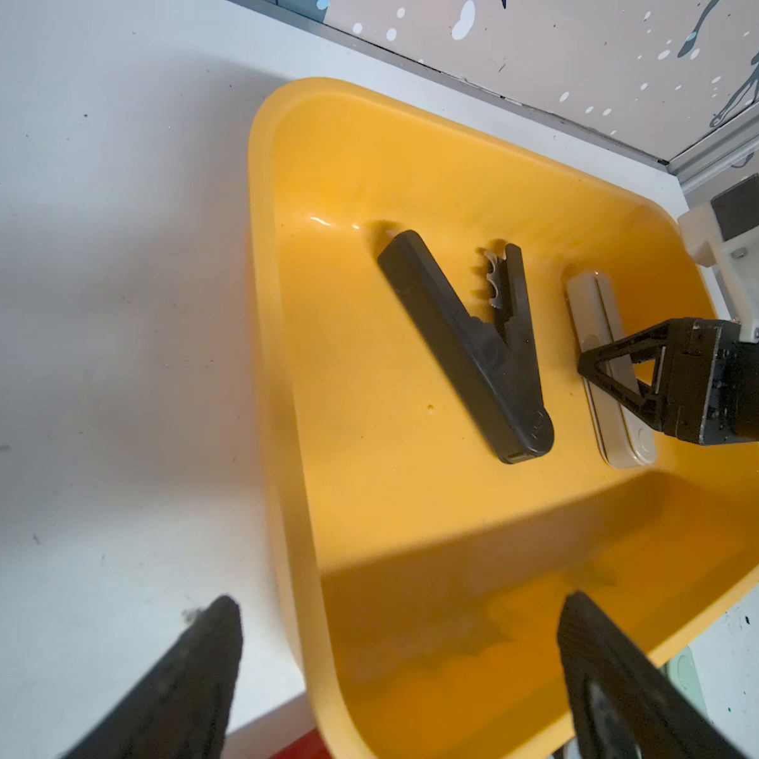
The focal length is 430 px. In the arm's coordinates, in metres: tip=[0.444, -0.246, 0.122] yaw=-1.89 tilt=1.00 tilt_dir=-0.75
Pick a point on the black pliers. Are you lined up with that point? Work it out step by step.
Black pliers: pixel (466, 355)
Spot straight below the gripper: (263, 591)
Gap right in the picture ≈ 0.089 m
Gap up in the picture ≈ 0.109 m
Picture right, in the arm's axes = (cos(yaw), sin(yaw)) = (cos(-1.89), sin(-1.89)) = (-0.314, -0.949)
Picture up, in the arm's axes = (-sin(yaw), cos(yaw)) = (0.949, -0.314)
Move = gap right × picture right + gap up × picture up = 0.089 × (-0.314, -0.949) + 0.109 × (0.949, -0.314) = (0.075, -0.119) m
Target = tip + move = (0.444, -0.246) + (0.075, -0.119) = (0.519, -0.365) m
Length of the move = √(0.075² + (-0.119)²) = 0.141 m
Lined up (within 0.02 m)? 0.141 ≥ 0.02, so no
